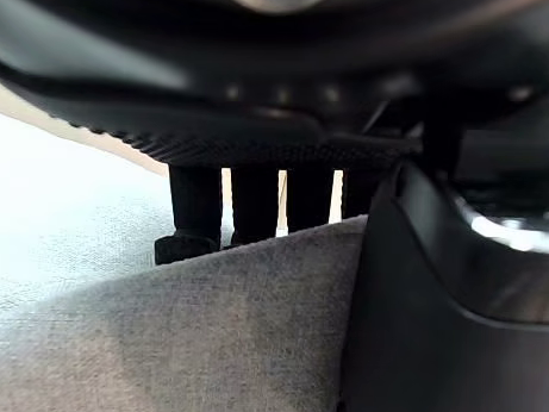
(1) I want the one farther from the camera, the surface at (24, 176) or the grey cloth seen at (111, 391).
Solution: That would be the surface at (24, 176).
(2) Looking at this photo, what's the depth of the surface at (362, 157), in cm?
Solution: Maybe 7.1 centimeters.
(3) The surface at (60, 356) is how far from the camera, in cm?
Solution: 6.7 centimeters or so.
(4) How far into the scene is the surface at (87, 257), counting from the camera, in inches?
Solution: Approximately 4.9 inches.
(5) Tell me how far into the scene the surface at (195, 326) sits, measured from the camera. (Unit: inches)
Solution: It's 2.8 inches away.
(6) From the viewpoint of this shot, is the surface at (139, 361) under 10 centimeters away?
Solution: yep
